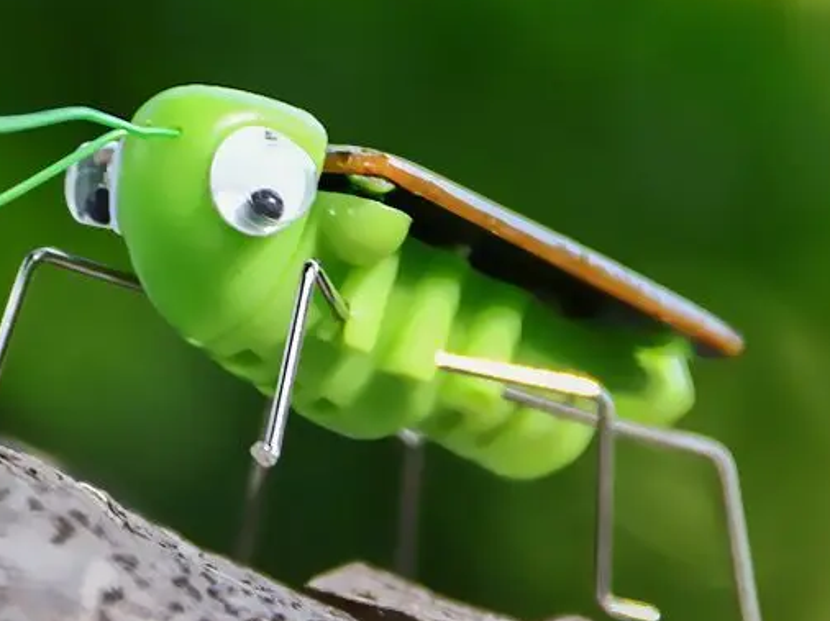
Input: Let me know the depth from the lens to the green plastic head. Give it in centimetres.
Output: 14.2
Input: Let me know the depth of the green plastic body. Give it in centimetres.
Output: 15.4
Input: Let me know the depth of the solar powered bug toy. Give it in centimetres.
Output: 14.1
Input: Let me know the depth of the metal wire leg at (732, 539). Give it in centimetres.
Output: 16.4
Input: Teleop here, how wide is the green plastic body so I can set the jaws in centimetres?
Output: 1.4
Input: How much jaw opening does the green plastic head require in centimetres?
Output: 1.5
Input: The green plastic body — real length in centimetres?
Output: 3.8
